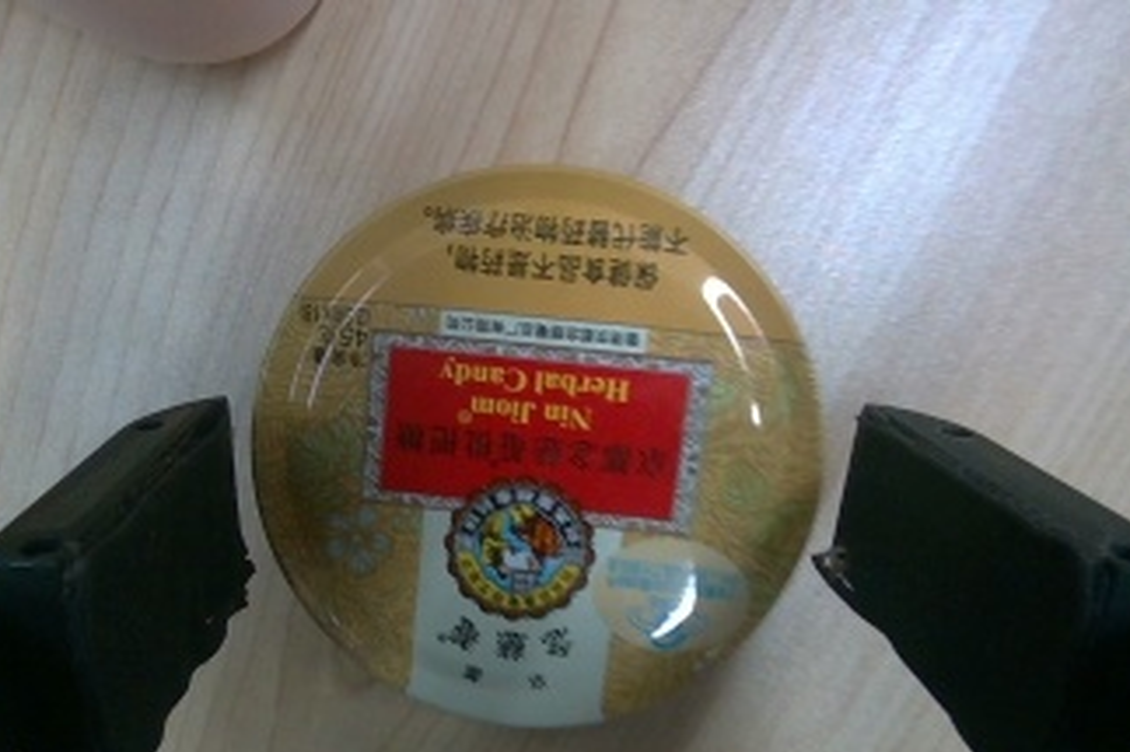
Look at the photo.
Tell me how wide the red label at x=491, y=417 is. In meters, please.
0.015 m
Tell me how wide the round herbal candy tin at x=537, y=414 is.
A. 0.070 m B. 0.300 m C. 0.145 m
A
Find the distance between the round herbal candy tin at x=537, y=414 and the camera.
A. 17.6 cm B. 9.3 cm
B
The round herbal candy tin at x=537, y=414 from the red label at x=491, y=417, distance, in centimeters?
0.6 cm
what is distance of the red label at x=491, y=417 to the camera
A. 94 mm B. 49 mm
A
